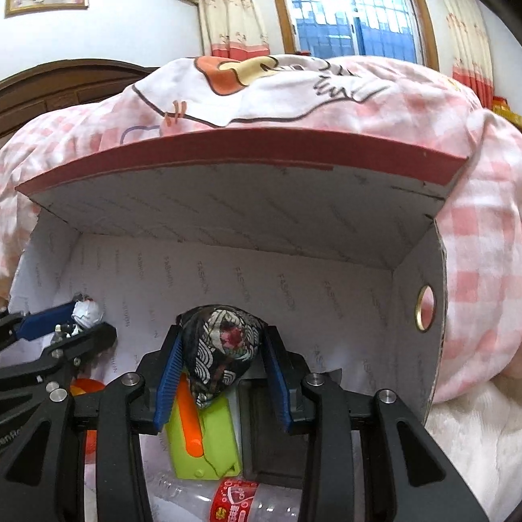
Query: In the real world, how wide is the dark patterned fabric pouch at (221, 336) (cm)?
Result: 3.3 cm
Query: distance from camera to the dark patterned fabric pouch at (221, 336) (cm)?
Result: 9.8 cm
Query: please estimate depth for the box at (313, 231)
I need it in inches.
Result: 4.3 in
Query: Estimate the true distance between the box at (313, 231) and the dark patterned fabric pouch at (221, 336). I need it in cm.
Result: 6.3 cm
